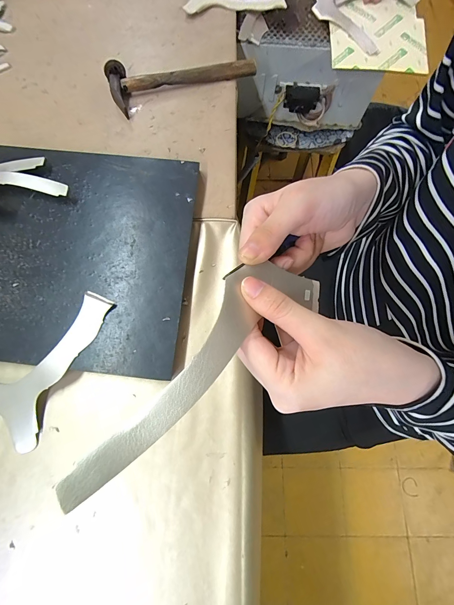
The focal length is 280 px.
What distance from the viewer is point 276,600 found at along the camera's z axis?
83.2 centimetres

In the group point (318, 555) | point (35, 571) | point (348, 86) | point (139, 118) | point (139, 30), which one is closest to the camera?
point (35, 571)

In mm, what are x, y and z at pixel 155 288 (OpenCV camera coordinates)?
(-89, -17, 348)

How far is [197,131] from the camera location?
44.2 centimetres

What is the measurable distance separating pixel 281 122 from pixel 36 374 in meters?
0.702

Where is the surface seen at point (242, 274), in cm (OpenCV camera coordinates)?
(1.0, -1.8, 18.2)

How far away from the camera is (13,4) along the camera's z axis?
20.59 inches

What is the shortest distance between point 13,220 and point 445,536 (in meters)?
1.378

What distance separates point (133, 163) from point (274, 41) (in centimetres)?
39.2

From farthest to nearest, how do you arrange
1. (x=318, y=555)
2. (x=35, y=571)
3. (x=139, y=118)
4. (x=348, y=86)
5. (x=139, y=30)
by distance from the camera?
(x=318, y=555) → (x=348, y=86) → (x=139, y=30) → (x=139, y=118) → (x=35, y=571)

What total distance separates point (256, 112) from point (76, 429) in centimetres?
71.2

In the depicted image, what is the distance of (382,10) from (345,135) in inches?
8.15

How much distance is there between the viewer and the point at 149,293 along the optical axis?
0.347 m

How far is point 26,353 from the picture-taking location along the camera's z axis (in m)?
0.321

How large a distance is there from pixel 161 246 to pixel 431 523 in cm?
119.0

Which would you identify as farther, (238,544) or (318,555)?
(318,555)

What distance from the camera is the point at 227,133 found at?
0.439 m

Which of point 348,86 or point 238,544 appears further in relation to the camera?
point 348,86

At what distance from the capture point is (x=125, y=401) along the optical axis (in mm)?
334

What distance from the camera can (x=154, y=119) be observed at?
0.449 meters

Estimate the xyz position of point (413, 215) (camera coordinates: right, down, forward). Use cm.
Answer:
(18.1, -8.5, 27.3)

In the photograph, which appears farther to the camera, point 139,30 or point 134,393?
point 139,30

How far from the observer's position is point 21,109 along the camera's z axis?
45.2 cm
